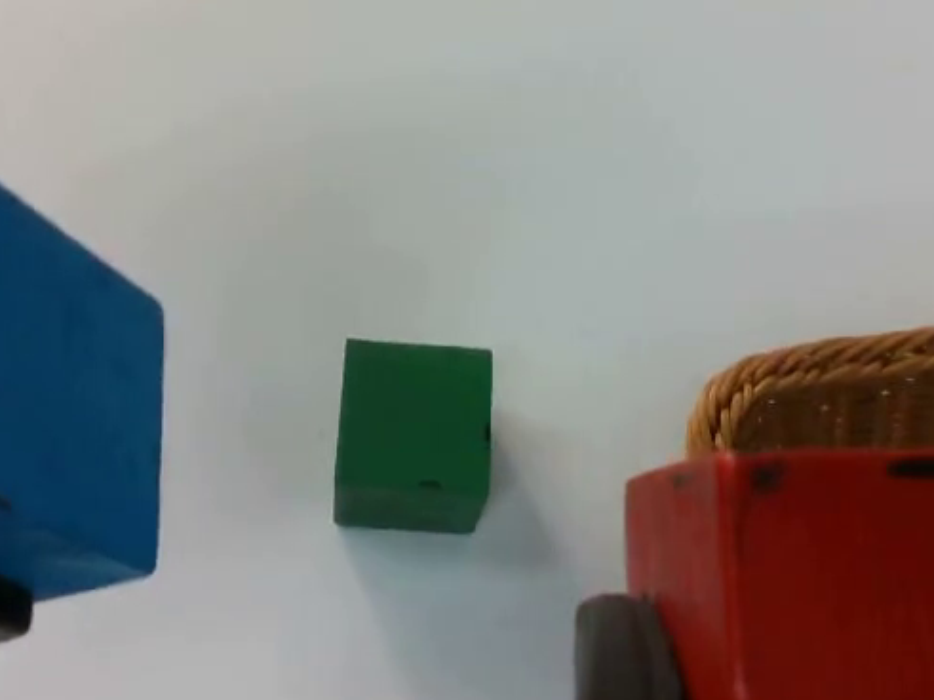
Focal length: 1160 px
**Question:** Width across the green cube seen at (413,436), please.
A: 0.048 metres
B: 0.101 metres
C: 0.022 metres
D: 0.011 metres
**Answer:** A: 0.048 metres

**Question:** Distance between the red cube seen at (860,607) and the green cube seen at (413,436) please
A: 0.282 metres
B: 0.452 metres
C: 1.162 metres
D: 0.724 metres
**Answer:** A: 0.282 metres

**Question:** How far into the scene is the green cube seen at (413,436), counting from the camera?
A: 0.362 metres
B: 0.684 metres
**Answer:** A: 0.362 metres

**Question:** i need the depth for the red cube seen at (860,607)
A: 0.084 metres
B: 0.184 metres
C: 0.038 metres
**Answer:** A: 0.084 metres

